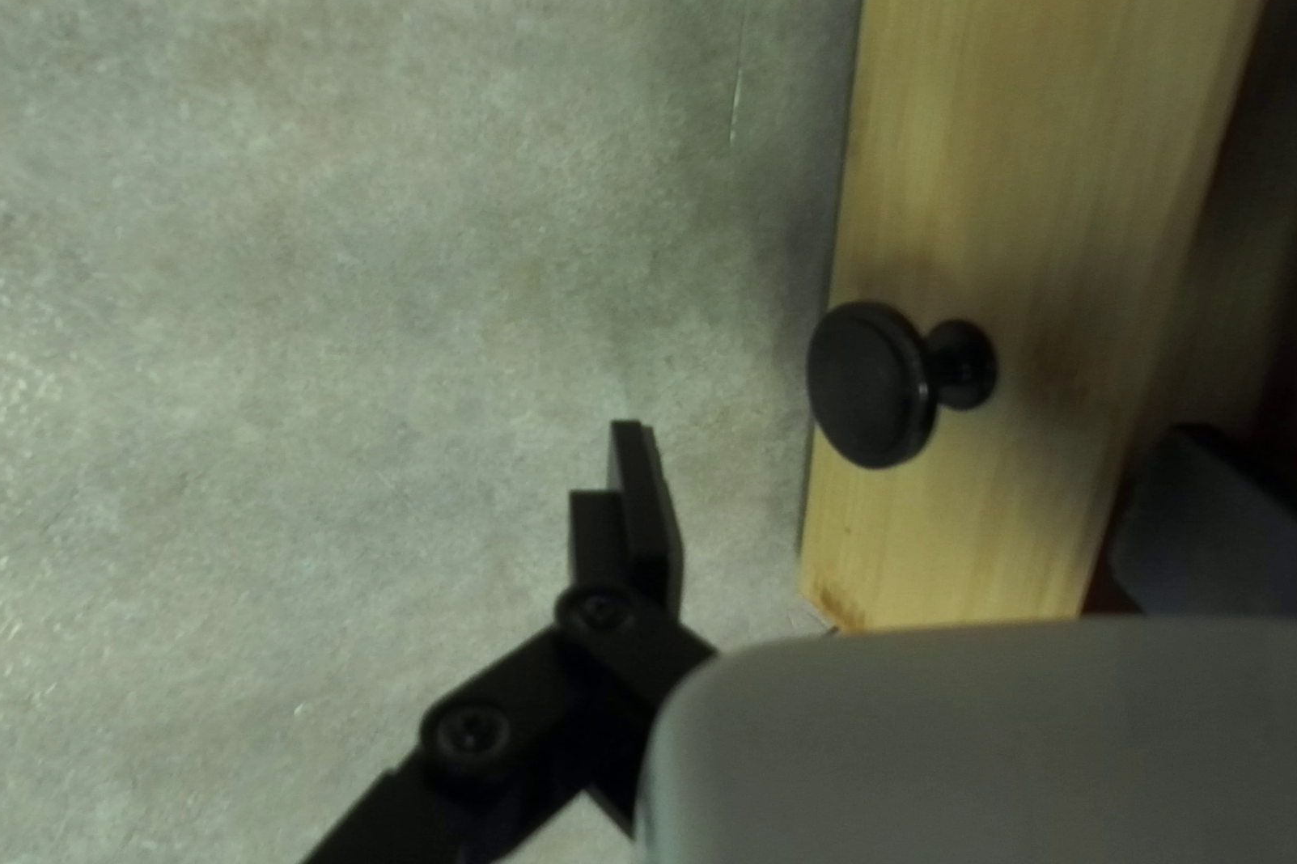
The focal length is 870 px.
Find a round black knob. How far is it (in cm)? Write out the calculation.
Position in the image: (951, 374)
Endpoints: (880, 467), (911, 322)
Span in pixels = sqrt((911 - 880)^2 + (467 - 322)^2) = 148 px
Actual span: about 2.8 cm
Distance from the camera = focal length * actual span / span in pixels = 870 * 2.8 / 148 = 16.5 cm
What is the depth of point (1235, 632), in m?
0.08
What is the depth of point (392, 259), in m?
0.16
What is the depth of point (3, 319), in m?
0.14
